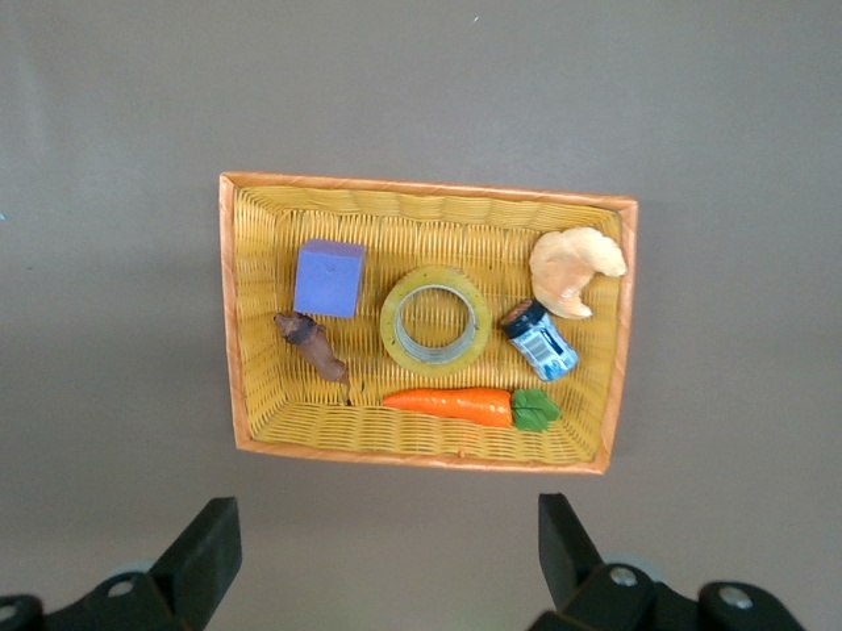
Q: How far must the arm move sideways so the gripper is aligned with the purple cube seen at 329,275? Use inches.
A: Just about 3.0 in to the left.
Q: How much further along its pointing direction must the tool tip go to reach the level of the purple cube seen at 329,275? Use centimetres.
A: Roughly 33.8 cm.
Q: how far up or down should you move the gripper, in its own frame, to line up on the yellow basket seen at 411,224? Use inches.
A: It's 4.5 in up.
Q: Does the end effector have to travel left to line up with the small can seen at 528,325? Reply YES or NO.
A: NO
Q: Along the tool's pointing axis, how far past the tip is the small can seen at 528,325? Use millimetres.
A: It's 357 mm.
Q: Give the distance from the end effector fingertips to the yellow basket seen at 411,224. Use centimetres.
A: 40.1 cm in a straight line.
